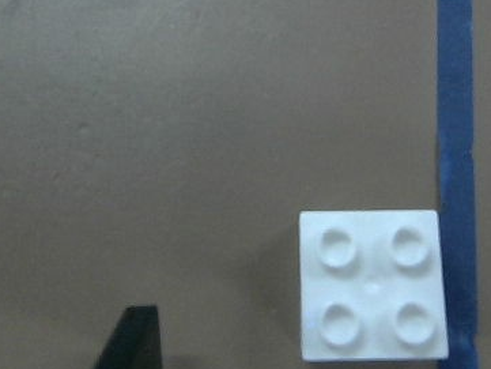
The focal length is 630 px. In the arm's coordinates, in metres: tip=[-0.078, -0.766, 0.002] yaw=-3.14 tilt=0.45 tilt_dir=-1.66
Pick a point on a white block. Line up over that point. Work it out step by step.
White block: pixel (371, 264)
Where the gripper would land: (337, 321)
Gap right in the image ≈ 0.005 m
Gap up in the image ≈ 0.012 m
Image right, in the arm's axes = (cos(yaw), sin(yaw)) = (cos(-3.14), sin(-3.14)) = (-1.000, -0.002)
Image up, in the arm's axes = (-sin(yaw), cos(yaw)) = (0.002, -1.000)
Move = gap right * image right + gap up * image up = 0.005 * (-1.000, -0.002) + 0.012 * (0.002, -1.000) = (-0.005, -0.012) m
Target = tip + move = (-0.078, -0.766) + (-0.005, -0.012) = (-0.083, -0.778) m
Distance to move = sqrt((-0.005)^2 + (-0.012)^2) = 0.013 m
Lined up to begin with (within 0.02 m)? 0.013 < 0.02, so yes
